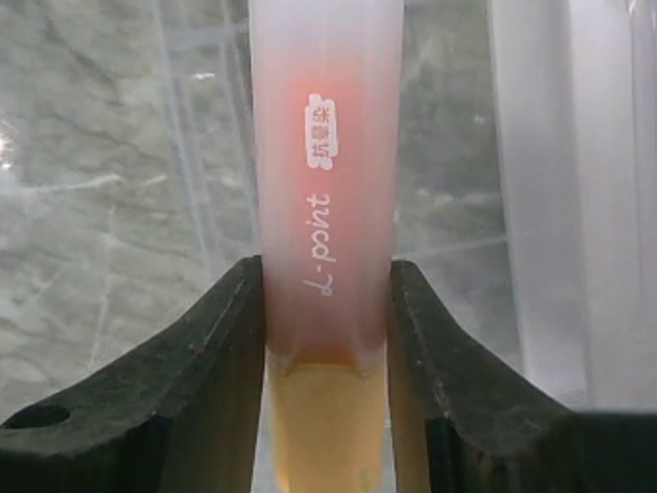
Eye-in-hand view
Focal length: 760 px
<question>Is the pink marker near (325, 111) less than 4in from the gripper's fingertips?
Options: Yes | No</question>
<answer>Yes</answer>
